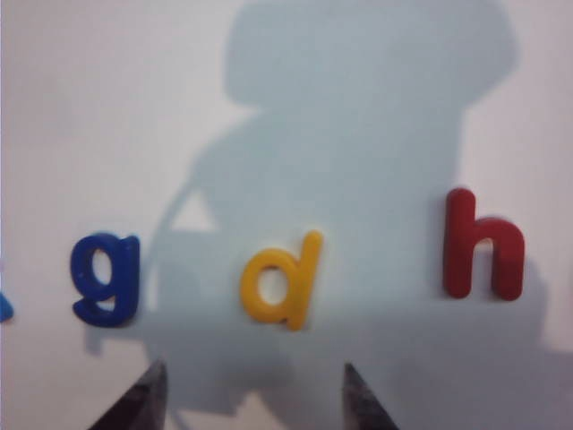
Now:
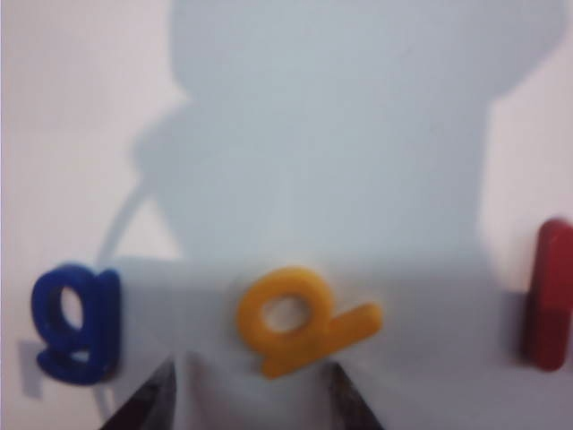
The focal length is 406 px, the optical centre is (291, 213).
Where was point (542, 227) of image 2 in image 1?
[450, 193]
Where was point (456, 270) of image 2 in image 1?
[391, 228]
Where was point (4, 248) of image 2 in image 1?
[49, 221]
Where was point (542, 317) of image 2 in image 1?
[452, 259]
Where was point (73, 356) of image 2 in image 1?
[101, 305]
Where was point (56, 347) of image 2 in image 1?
[88, 297]
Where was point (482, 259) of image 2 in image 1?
[409, 218]
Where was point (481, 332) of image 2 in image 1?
[411, 275]
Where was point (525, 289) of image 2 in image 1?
[442, 240]
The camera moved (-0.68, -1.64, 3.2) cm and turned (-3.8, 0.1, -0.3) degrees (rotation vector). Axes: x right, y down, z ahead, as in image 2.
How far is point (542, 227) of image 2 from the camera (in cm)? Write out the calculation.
In image 1: (450, 193)
Lens distortion: small
Without the rotation = (450, 193) rotated by (3.8, -0.1, 0.3) degrees = (450, 167)
Parallax in x = 450 - 542 = -92 px
Pixels from centre = 450 - 291 = 159 px
Depth = (focal length · move right - pixels from centre · move ahead) / parallax = (406 · (-0.68) - 159 · 3.2) / (-92) = (-276.08 - 508.8) / (-92) = -784.88 / (-92) = 8.5 cm
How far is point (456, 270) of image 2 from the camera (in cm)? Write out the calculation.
In image 1: (391, 228)
Lens distortion: small
Without the rotation = (391, 228) rotated by (3.8, -0.1, 0.3) degrees = (390, 202)
Parallax in y = 202 - 270 = -68 px
Pixels from centre = 202 - 213 = -11 px
Depth = (focal length · move down - pixels from centre · move ahead) / parallax = (406 · (-1.64) - (-11) · 3.2) / (-68) = (-665.84 - (-35.2)) / (-68) = -630.64 / (-68) = 9.3 cm
